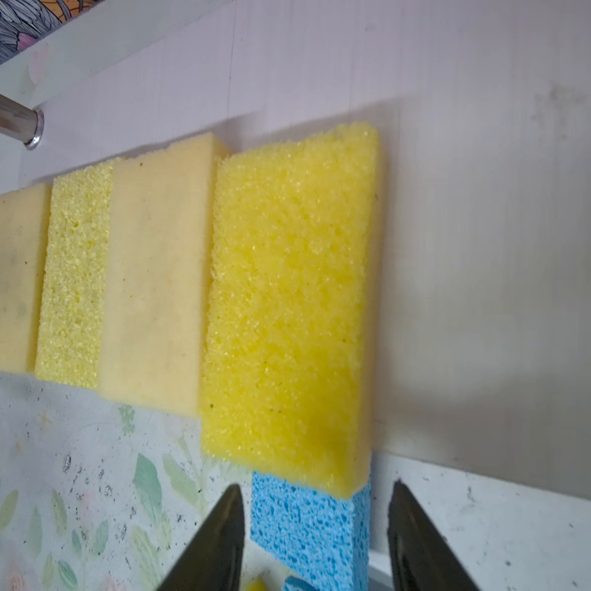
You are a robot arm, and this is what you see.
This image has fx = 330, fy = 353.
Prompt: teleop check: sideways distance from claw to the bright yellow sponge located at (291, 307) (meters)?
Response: Left 0.010 m.

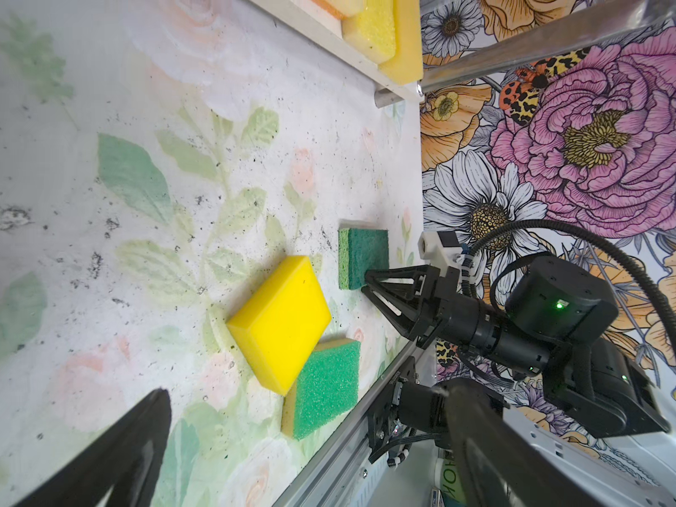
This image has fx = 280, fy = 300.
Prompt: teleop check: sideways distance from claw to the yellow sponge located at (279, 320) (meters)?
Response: Left 0.025 m.

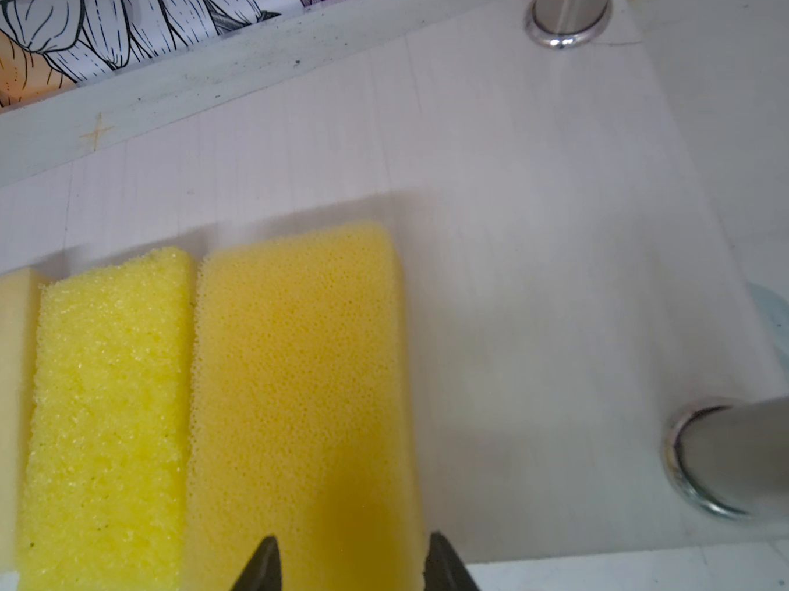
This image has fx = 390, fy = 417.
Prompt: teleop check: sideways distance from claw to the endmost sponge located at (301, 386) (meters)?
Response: Left 0.017 m.

